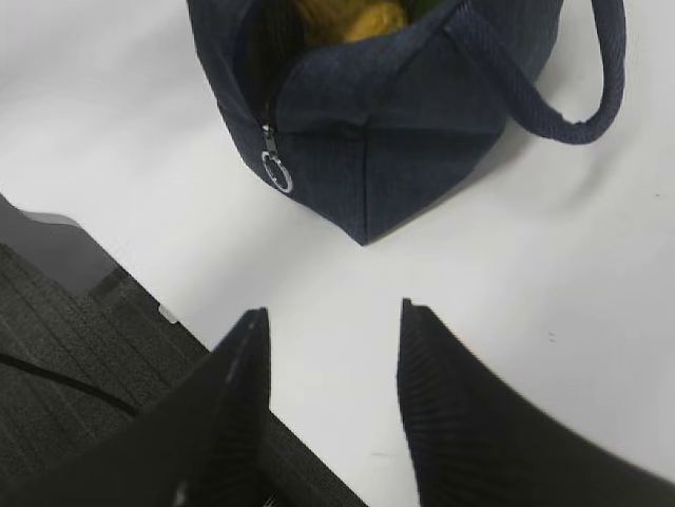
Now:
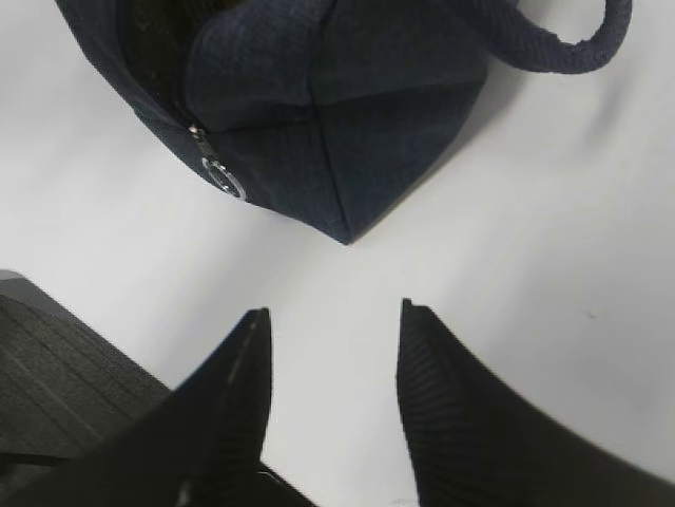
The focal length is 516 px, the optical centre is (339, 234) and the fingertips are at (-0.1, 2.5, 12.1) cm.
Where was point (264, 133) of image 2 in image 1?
[320, 141]
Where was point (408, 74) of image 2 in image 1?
[445, 119]
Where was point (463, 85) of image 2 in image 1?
[483, 135]
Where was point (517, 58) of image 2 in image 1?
[530, 122]
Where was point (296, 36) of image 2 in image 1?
[377, 77]
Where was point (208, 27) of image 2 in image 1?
[309, 57]
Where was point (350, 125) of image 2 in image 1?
[389, 149]
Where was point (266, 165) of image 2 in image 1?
[314, 167]
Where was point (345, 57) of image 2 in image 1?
[406, 99]
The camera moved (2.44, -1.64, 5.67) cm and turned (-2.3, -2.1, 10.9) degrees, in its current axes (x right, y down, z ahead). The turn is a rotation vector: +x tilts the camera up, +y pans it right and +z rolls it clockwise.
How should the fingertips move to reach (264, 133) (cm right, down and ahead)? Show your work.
In image 1: (320, 141)
Lens distortion: small
Corrected for the turn = (320, 141) rotated by (2.3, 2.1, -10.9) degrees = (319, 123)
Parallax in x = 319 - 264 = 55 px
Pixels from centre = 319 - 339 = -20 px
Depth = (focal length * move right - pixels from centre * move ahead) / parallax = (516 * 2.44 - (-20) * 5.67) / 55 = (1259.04 - (-113.4)) / 55 = 1372.44 / 55 = 25.0 cm
Right of the camera = (x - centre x) * depth / focal length = (264 - 339) * 25.0 / 516 = -3.6 cm
Down from the camera = (y - centre y) * depth / focal length = (133 - 234) * 25.0 / 516 = -4.9 cm
From the fingertips = (right, down, depth) - fingertips = (-3.6, -4.9, 25.0) - (-0.1, 2.5, 12.1) = (-3.5, -7.4, 12.9) cm
Between the fingers? no
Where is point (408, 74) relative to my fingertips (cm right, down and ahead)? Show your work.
In image 1: (445, 119)
Lens distortion: small
Corrected for the turn = (445, 119) rotated by (2.3, 2.1, -10.9) degrees = (440, 76)
Parallax in x = 440 - 408 = 32 px
Pixels from centre = 440 - 339 = 101 px
Depth = (focal length * move right - pixels from centre * move ahead) / parallax = (516 * 2.44 - 101 * 5.67) / 32 = (1259.04 - 572.67) / 32 = 686.37 / 32 = 21.4 cm
Right of the camera = (x - centre x) * depth / focal length = (408 - 339) * 21.4 / 516 = 2.9 cm
Down from the camera = (y - centre y) * depth / focal length = (74 - 234) * 21.4 / 516 = -6.6 cm
From the fingertips = (right, down, depth) - fingertips = (2.9, -6.6, 21.4) - (-0.1, 2.5, 12.1) = (3.0, -9.1, 9.3) cm
Between the fingers? no
